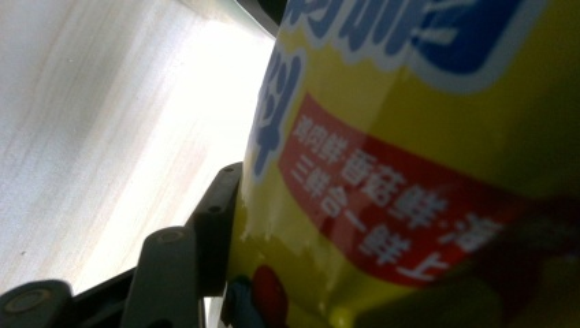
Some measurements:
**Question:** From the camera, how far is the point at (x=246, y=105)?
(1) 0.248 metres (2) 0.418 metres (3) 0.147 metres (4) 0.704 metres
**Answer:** 1

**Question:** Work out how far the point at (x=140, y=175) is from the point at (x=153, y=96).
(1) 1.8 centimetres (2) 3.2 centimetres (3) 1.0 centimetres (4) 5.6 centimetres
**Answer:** 4

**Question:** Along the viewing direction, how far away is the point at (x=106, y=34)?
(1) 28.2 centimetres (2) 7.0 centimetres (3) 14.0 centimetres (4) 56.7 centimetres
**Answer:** 3

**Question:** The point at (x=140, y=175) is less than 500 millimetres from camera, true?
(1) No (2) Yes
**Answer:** 2

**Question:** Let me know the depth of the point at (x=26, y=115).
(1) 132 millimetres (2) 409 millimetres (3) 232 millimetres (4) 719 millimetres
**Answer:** 1

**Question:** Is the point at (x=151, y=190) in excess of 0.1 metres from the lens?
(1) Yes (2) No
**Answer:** 1

